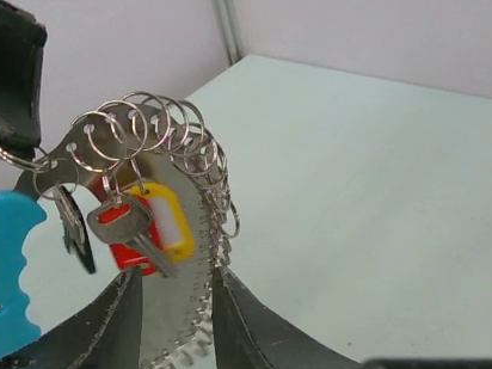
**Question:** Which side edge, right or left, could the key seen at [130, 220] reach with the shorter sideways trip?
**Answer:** Left

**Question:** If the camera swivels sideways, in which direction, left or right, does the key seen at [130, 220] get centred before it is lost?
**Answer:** Left

